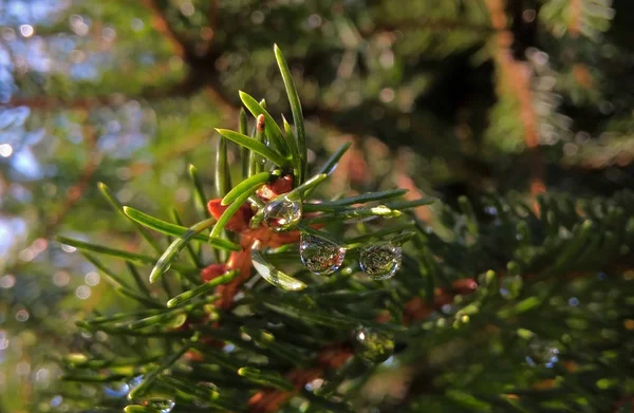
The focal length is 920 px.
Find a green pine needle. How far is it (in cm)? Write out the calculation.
Location: (294, 108)
Endpoints: (276, 44), (301, 181)
Span in pixels = √((301 - 276)² + (181 - 44)²) = 139 px
Actual span ≈ 1.3 cm
Distance = focal length × actual span / span in pixels = 920 × 1.3 / 139 = 8.6 cm
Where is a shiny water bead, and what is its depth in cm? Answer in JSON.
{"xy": [320, 255], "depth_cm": 9.2}
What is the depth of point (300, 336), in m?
0.112
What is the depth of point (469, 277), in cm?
12.1
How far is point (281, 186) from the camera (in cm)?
9.4
